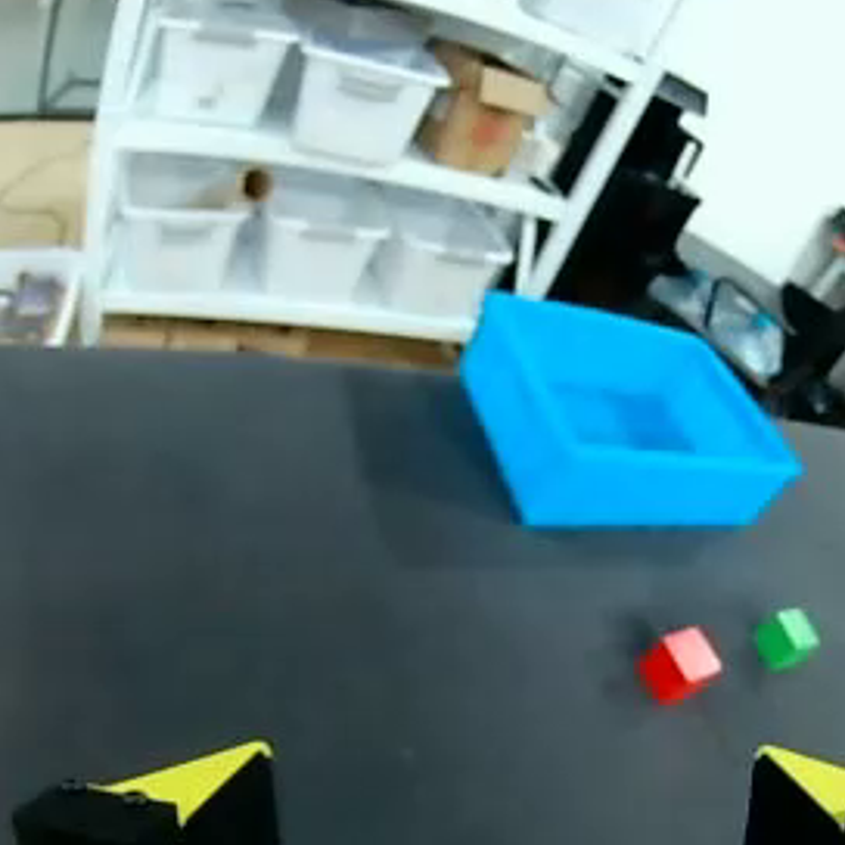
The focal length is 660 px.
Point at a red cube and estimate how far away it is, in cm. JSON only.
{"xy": [678, 663], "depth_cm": 34.7}
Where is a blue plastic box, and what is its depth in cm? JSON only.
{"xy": [625, 486], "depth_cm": 41.4}
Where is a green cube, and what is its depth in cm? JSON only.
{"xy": [787, 641], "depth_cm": 40.7}
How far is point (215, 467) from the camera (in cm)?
33.6
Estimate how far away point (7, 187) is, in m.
1.545
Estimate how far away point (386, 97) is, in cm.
108.8
